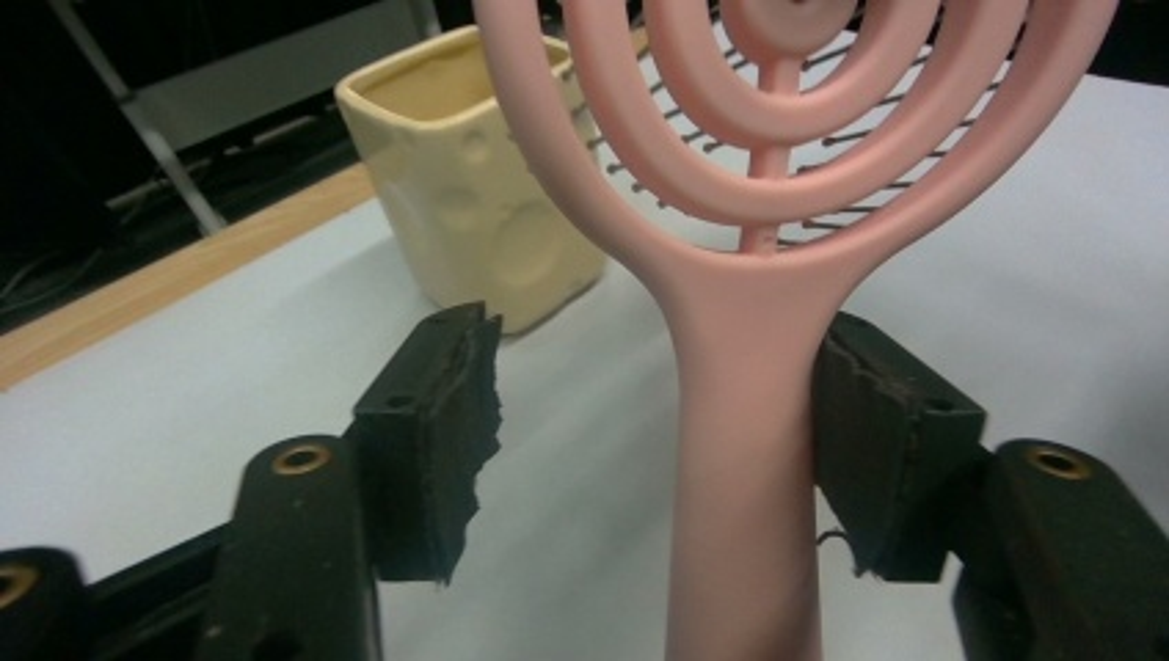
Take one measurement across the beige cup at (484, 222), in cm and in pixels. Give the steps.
Real size ≈ 13.2 cm
Edge pixels: (391, 57), (540, 322)
Size in the image = √((540 − 391)² + (322 − 57)²) = 304 px
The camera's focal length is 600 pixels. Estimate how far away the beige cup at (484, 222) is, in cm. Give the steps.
Distance from the camera = focal length × real size / size in the image = 600 × 13.2 / 304 = 26.1 cm
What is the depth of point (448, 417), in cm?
7.8
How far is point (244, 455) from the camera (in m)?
0.26
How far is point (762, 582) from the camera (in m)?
0.10
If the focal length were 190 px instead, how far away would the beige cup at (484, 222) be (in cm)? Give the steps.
Distance from the camera = focal length × real size / size in the image = 190 × 13.2 / 304 = 8.2 cm
